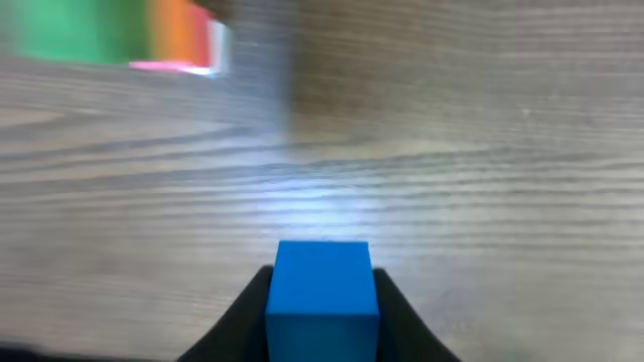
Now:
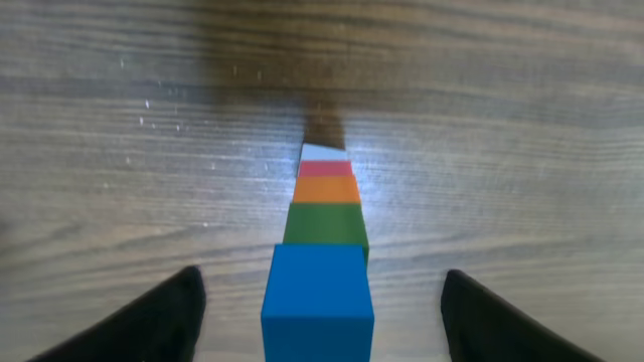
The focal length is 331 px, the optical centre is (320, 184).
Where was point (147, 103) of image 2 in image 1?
out of view
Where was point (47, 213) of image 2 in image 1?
out of view
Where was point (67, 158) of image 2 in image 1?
out of view
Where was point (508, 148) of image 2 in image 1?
[401, 29]
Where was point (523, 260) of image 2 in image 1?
[433, 175]
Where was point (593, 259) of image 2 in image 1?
[511, 178]
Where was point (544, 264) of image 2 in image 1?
[458, 181]
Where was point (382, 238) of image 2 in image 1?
[274, 138]
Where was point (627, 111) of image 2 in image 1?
out of view
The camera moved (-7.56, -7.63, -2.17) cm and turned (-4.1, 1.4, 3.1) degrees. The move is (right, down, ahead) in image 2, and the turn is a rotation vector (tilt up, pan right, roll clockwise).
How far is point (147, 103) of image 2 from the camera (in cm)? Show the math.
Match in image 1: out of view, so can't triangulate
Depth by eye: about 18.2 cm
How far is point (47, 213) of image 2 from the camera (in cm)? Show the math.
Match in image 1: out of view, so can't triangulate
Depth by eye: about 21.1 cm
